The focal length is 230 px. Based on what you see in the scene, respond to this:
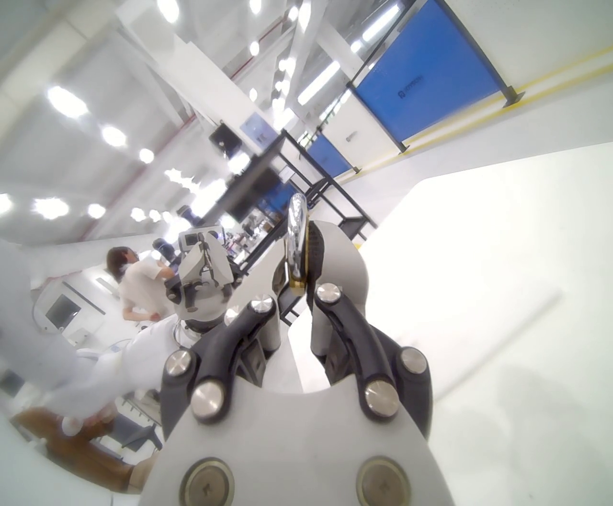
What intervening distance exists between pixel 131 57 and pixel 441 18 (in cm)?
409.0

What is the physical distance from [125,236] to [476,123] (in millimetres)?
7224

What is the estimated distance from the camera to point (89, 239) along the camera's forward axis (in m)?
5.135

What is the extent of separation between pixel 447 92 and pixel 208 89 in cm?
328.1

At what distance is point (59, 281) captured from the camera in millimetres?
3974

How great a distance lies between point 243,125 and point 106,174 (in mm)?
3123

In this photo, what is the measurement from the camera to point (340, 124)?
10.088 ft

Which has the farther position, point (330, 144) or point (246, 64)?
point (246, 64)

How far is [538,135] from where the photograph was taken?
1.243m

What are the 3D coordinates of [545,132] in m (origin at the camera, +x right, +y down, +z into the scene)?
(1.400, -0.613, 1.214)

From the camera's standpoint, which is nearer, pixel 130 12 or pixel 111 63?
pixel 130 12

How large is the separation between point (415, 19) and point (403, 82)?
52.6cm

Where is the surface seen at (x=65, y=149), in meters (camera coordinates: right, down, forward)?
(-3.769, -1.425, 3.408)

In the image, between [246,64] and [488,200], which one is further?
[246,64]

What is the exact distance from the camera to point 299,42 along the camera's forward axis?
4.971m

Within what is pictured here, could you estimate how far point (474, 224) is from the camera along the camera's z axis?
381mm

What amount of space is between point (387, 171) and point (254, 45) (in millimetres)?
4273

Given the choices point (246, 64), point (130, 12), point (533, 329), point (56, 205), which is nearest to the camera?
point (533, 329)

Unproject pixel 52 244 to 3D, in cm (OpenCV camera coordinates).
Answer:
(-491.2, 11.1, 421.2)

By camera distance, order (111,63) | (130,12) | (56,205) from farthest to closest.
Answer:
(56,205) → (111,63) → (130,12)

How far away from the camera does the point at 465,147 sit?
181.0 cm

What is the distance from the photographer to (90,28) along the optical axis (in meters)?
2.414

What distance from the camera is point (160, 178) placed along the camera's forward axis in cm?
541.7
